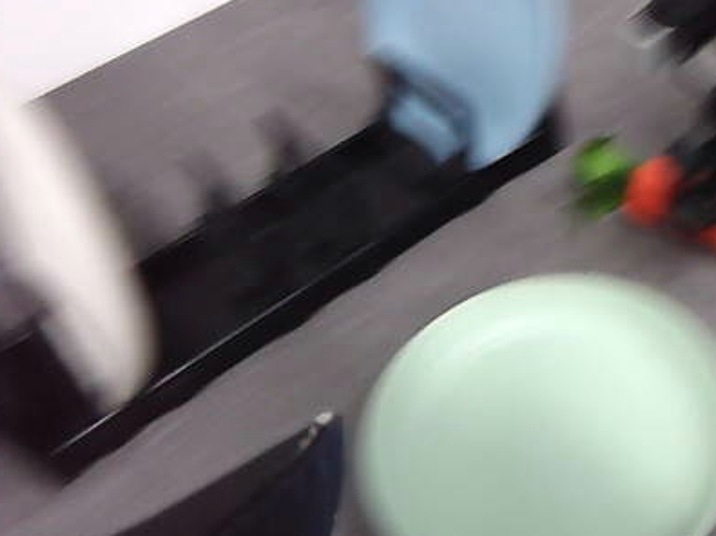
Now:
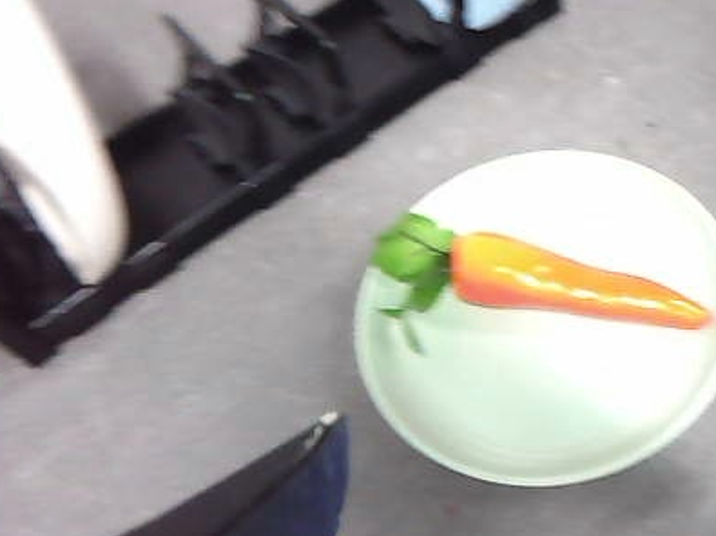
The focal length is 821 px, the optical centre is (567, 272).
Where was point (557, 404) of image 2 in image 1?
[569, 523]
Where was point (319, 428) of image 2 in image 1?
on the gripper
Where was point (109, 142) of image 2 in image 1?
[140, 267]
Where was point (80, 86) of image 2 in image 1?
[108, 216]
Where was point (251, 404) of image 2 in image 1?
hidden
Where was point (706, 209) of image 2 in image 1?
[704, 328]
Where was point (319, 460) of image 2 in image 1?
on the gripper
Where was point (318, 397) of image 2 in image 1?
hidden
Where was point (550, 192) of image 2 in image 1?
[556, 314]
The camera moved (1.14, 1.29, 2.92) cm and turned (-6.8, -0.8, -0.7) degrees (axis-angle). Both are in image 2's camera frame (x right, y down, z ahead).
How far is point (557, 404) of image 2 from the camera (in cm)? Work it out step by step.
In image 1: (569, 523)
Lens distortion: small
With the camera's turn undone = (569, 523) rotated by (6.8, 0.8, 0.7) degrees = (578, 420)
Shift in x = 578 - 557 = 21 px
Pixels from centre = 578 - 567 = 11 px
Depth = (focal length × move right - pixels from centre × move ahead) / shift = (821 × 1.14 - 11 × 2.92) / 21 = (935.94 - 32.12) / 21 = 903.82 / 21 = 43.0 cm
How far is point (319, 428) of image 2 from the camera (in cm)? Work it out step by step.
In image 1: it moves with the camera, so can't triangulate
Estimated depth ≈ 12.4 cm
